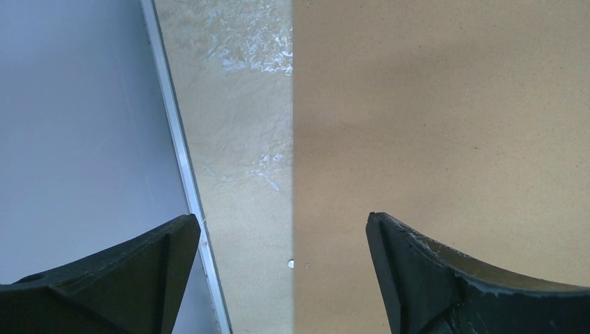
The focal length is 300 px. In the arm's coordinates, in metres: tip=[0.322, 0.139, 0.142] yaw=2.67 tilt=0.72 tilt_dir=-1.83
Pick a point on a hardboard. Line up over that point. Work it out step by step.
Hardboard: pixel (441, 92)
Going straight down, the gripper lands at: (315, 180)
Error right in the image ≈ 0.102 m
Error up in the image ≈ 0.075 m
Image right, in the arm's axes = (cos(yaw), sin(yaw)) = (cos(2.67), sin(2.67)) = (-0.891, 0.454)
Image up, in the arm's axes = (-sin(yaw), cos(yaw)) = (-0.454, -0.891)
Move = error right × image right + error up × image up = 0.102 × (-0.891, 0.454) + 0.075 × (-0.454, -0.891) = (-0.125, -0.021) m
Target = tip + move = (0.322, 0.139) + (-0.125, -0.021) = (0.197, 0.118) m
Length of the move = √((-0.125)² + (-0.021)²) = 0.127 m
Lined up before the move (within 0.02 m)? 0.127 ≥ 0.02, so no
